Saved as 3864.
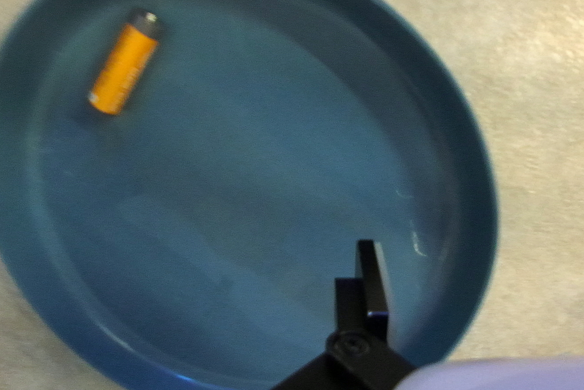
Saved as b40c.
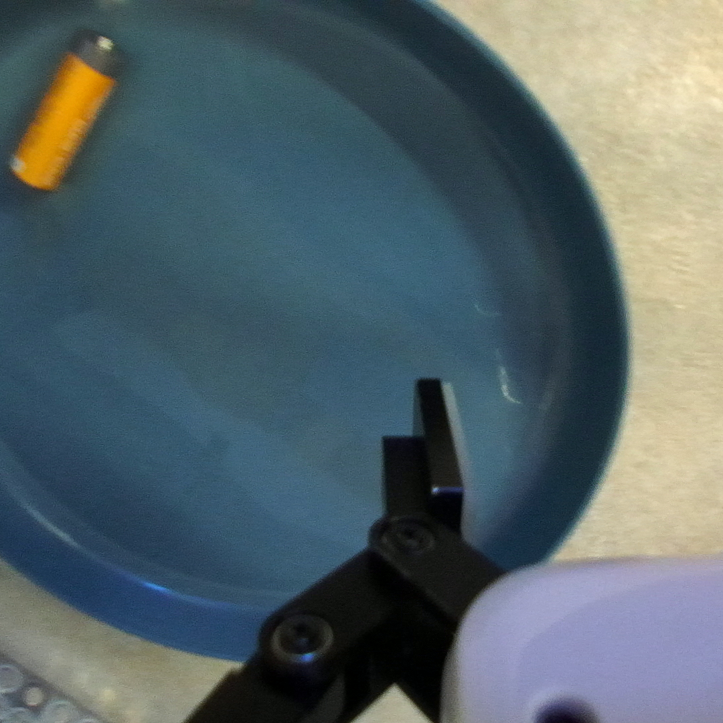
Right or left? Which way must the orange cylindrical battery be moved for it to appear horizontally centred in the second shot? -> right
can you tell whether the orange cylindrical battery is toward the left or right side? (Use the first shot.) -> left
